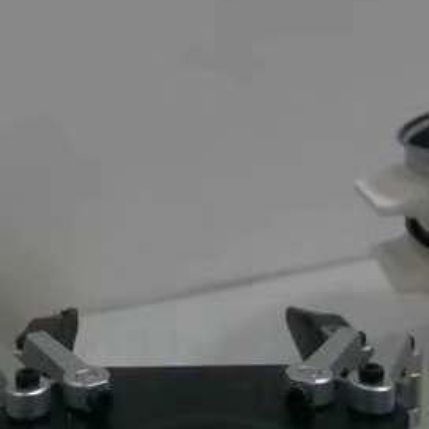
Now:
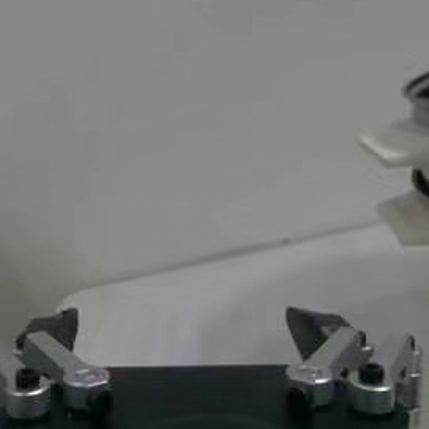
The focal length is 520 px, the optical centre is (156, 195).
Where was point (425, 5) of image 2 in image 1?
[419, 44]
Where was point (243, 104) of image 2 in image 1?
[239, 137]
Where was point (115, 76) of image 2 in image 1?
[113, 106]
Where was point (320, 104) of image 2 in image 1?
[316, 139]
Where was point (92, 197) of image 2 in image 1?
[86, 226]
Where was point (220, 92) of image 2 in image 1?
[216, 124]
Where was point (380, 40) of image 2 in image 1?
[375, 77]
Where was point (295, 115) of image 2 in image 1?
[291, 149]
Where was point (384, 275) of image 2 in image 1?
[377, 312]
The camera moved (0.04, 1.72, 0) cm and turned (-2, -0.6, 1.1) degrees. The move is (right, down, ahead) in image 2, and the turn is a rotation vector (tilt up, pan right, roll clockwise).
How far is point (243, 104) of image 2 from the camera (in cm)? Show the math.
In image 1: (239, 137)
Lens distortion: small
Without the rotation = (239, 137) rotated by (2, 0.6, -1.1) degrees = (244, 117)
Parallax in y = 117 - 104 = 13 px
Pixels from centre = 117 - 195 = -78 px
Depth = (focal length * move down - pixels from centre * move ahead) / parallax = (520 * 1.72 - (-78) * 0) / 13 = (894.4 - 0) / 13 = 894.4 / 13 = 68.8 cm
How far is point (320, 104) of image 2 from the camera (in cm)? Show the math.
In image 1: (316, 139)
Lens distortion: small
Without the rotation = (316, 139) rotated by (2, 0.6, -1.1) degrees = (321, 117)
Parallax in y = 117 - 104 = 13 px
Pixels from centre = 117 - 195 = -78 px
Depth = (focal length * move down - pixels from centre * move ahead) / parallax = (520 * 1.72 - (-78) * 0) / 13 = (894.4 - 0) / 13 = 894.4 / 13 = 68.8 cm
